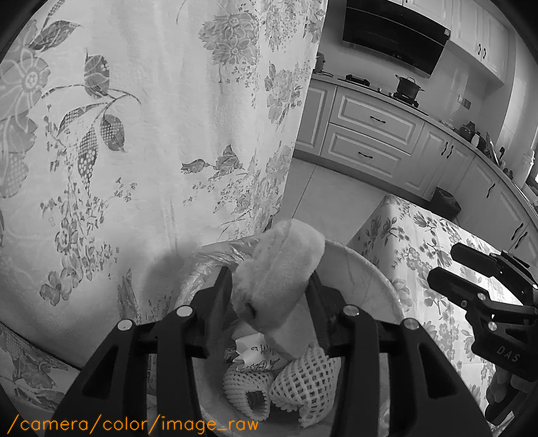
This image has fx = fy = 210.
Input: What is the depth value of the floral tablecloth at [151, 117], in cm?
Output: 13.1
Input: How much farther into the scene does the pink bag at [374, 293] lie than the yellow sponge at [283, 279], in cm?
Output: 11.8
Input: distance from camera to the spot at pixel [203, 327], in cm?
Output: 7.0
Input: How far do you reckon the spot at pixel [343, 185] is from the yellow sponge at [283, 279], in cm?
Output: 164.6
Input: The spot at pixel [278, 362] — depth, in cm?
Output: 21.3
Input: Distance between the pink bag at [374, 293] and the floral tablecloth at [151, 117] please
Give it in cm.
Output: 29.0
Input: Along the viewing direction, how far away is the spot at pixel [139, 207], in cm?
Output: 15.5
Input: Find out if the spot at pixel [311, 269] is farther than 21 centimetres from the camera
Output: No
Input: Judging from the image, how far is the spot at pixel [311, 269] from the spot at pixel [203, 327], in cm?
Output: 6.1
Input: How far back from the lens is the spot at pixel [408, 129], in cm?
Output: 123.0
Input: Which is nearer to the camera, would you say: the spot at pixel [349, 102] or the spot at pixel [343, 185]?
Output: spot at pixel [349, 102]
